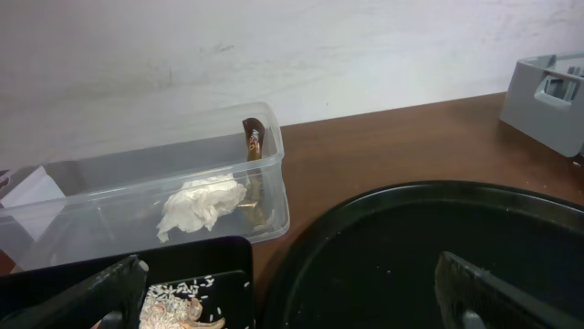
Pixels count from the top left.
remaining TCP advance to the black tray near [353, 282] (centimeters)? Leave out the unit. 13.2
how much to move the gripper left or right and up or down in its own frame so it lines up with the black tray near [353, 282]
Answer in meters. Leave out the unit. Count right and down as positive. [0.058, 0.151]
